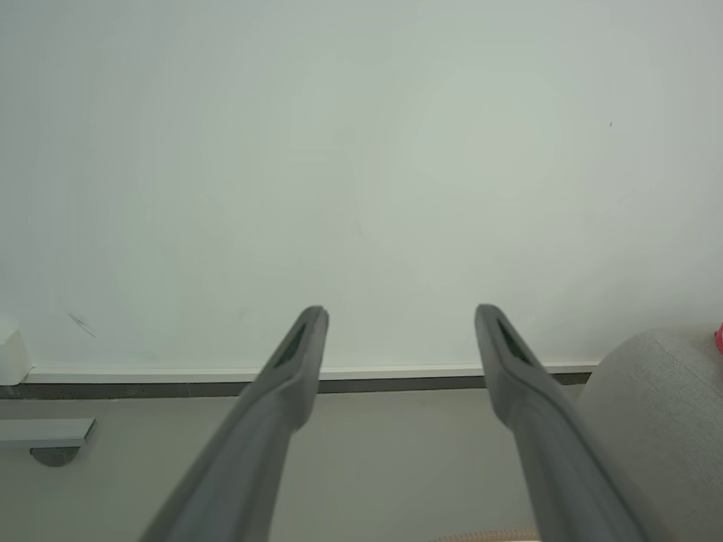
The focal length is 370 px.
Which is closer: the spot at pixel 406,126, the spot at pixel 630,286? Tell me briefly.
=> The spot at pixel 406,126.
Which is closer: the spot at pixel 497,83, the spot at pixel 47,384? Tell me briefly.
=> The spot at pixel 497,83.
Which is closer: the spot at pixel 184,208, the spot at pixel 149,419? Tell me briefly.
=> The spot at pixel 184,208.
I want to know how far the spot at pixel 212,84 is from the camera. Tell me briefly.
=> Maybe 527 mm.
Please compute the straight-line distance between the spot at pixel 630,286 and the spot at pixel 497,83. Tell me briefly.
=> About 551 mm apart.
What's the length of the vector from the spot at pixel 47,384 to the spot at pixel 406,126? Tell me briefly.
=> About 793 mm.
